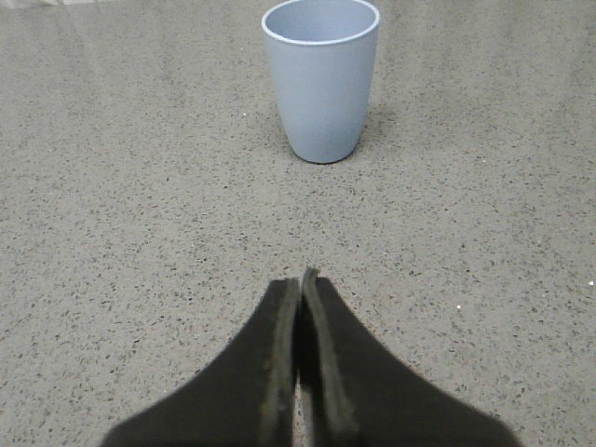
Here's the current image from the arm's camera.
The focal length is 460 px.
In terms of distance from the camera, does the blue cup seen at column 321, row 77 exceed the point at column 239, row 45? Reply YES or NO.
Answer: NO
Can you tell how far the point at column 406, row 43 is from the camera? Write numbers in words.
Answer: twenty inches
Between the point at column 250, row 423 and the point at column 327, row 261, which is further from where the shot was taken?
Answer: the point at column 327, row 261
